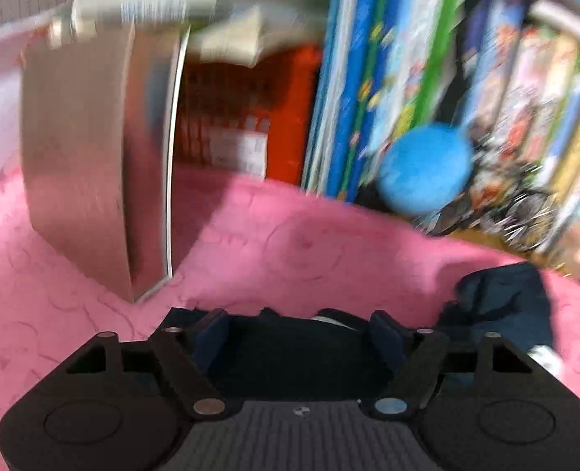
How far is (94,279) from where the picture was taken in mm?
198

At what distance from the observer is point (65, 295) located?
18.6 centimetres

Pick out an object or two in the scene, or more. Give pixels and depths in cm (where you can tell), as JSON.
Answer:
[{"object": "blue ball", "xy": [424, 169], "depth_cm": 21.4}, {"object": "navy cloth", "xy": [498, 301]}]

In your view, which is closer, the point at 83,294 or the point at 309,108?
the point at 83,294

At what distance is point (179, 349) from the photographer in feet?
0.254

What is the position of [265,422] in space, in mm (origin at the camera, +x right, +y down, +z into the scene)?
(-5, 35, 51)

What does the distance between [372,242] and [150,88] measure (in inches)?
7.93

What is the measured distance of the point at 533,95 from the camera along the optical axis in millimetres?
189

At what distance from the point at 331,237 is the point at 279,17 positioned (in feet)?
0.572

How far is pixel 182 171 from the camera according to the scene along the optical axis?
0.299 meters

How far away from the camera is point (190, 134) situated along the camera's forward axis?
0.943 ft

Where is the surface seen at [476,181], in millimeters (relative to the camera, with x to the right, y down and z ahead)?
(174, -52, 251)

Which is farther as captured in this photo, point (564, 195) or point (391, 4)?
point (564, 195)

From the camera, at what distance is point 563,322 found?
0.195 metres

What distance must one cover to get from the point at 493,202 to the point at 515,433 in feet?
0.898

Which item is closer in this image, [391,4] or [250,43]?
[250,43]

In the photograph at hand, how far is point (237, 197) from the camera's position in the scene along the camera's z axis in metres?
0.278
